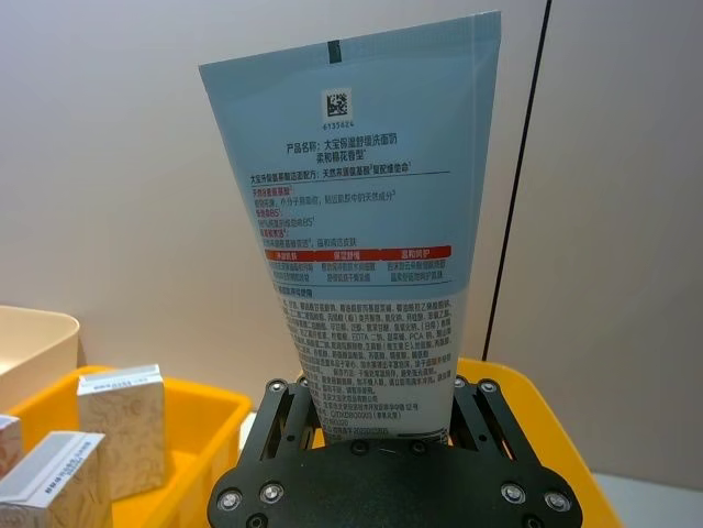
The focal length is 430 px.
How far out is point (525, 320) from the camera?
1.416 ft

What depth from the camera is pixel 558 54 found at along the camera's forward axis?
374 millimetres

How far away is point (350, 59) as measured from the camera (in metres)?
0.076

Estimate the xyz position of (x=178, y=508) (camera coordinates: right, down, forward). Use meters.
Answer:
(-0.115, 0.160, 0.280)

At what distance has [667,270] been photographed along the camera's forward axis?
0.398 meters

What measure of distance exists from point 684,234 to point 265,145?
441mm

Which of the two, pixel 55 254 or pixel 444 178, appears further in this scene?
pixel 55 254

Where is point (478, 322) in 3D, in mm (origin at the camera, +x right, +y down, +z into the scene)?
(128, 60, 441)

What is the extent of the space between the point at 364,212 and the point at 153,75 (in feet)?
1.428

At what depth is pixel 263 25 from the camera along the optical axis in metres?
0.406

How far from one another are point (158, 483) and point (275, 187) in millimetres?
374

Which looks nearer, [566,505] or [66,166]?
[566,505]

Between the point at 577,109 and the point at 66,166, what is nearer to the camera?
the point at 577,109

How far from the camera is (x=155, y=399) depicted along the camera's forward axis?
35.0 centimetres

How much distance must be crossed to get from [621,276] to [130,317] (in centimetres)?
52.5

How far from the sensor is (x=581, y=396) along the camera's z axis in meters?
0.440

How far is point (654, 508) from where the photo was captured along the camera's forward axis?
0.416 metres

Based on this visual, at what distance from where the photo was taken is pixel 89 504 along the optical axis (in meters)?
0.263

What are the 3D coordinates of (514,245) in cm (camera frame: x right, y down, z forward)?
(15.6, -1.7, 41.7)

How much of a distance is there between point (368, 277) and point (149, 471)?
35.8 cm

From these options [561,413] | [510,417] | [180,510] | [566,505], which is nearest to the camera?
[566,505]

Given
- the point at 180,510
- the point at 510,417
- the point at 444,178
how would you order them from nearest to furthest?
the point at 444,178 < the point at 510,417 < the point at 180,510

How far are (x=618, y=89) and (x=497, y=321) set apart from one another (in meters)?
0.236
